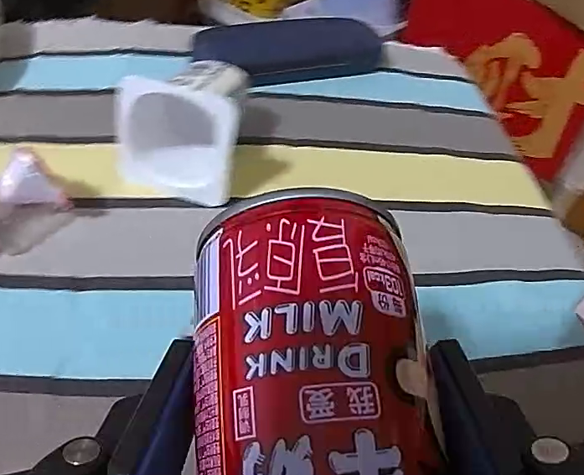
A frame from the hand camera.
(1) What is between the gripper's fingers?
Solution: A red can
(2) Does the gap between the lens and the spot at (x=573, y=210) exceed 50 cm? (Y/N)
Solution: Y.
(3) Which is nearest the camera out of the spot at (x=399, y=436) and the spot at (x=499, y=20)? Answer in a sentence.
Solution: The spot at (x=399, y=436) sits closer.
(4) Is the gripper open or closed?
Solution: The gripper is partly open, with its fingers on either side of a red can.
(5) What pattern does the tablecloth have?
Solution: Colored stripes with dark lines
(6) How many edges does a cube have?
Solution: A cube has twelve edges.
(7) How far away does the red milk can at (x=320, y=418) sit from the point where this was shot (cm)? A rough figure will do. Tell me briefly.
Solution: About 8 cm.
(8) I want the one farther from the camera, the spot at (x=142, y=461) or the spot at (x=53, y=50). Answer in a sentence.
Solution: I'd go with the spot at (x=53, y=50).
